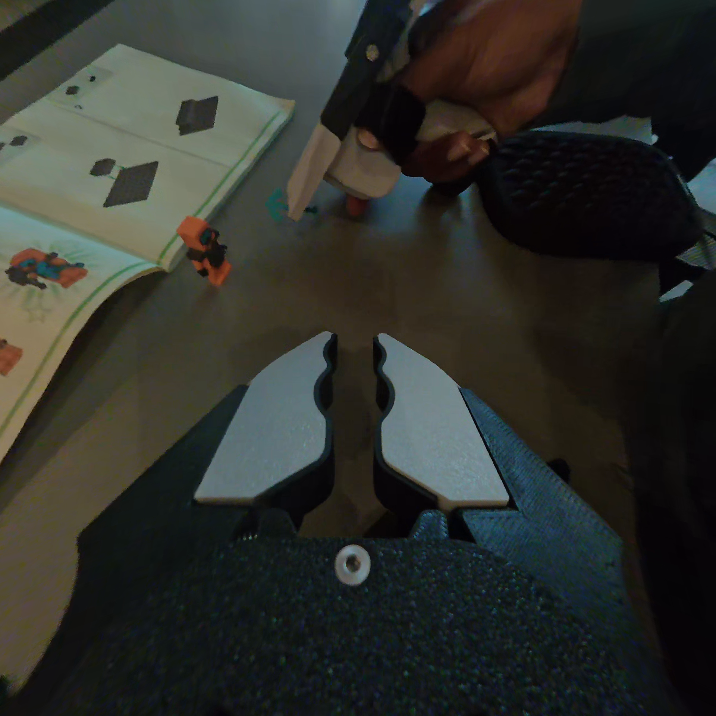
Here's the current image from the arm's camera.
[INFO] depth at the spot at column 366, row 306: 8.1 in
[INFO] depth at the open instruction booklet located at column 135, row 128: 9.5 in
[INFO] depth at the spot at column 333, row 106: 6.1 in
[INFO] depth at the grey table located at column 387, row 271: 8.6 in
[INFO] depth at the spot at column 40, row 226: 7.2 in
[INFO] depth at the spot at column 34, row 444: 6.1 in
